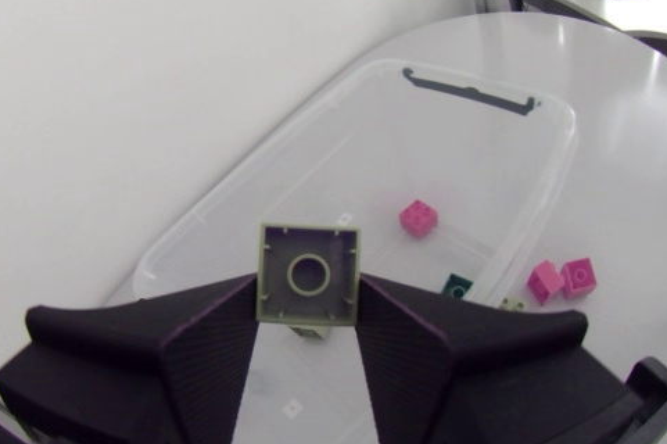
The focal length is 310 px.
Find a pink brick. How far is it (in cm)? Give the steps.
Pixel: (419, 217)
Edges: (406, 232), (431, 207)
Size in the image = sqrt((431 - 406)**2 + (232 - 207)**2) = 35 px
True size ~ 3.8 cm
Distance from the camera = focal length * true size / size in the image = 310 * 3.8 / 35 = 33.7 cm
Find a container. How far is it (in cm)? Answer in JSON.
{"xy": [486, 96], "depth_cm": 20.5}
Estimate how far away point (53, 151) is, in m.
0.346
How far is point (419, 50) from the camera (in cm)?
61.8
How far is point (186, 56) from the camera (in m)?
0.445
